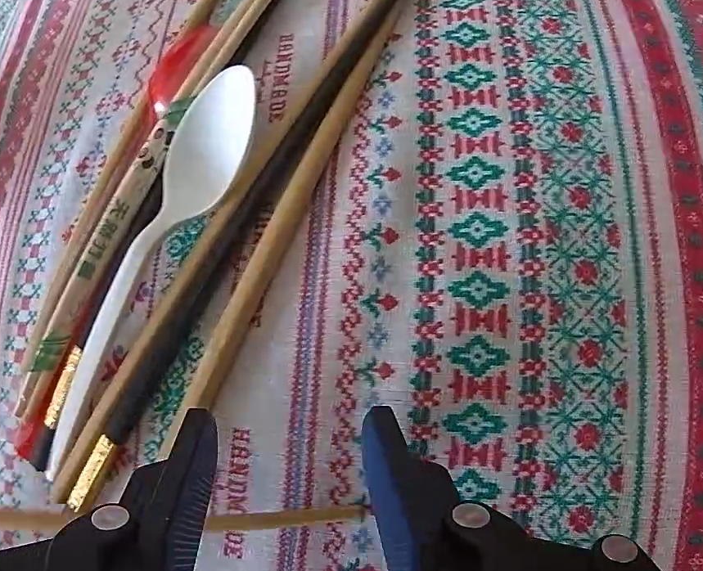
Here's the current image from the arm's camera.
* **true distance the spot at pixel 131,334 to the spot at pixel 700,151:** 195 mm
* **the spot at pixel 65,321–the spot at pixel 658,212 distance:** 195 mm
* **farther from camera (the spot at pixel 121,528 vs the spot at pixel 658,212):** the spot at pixel 658,212
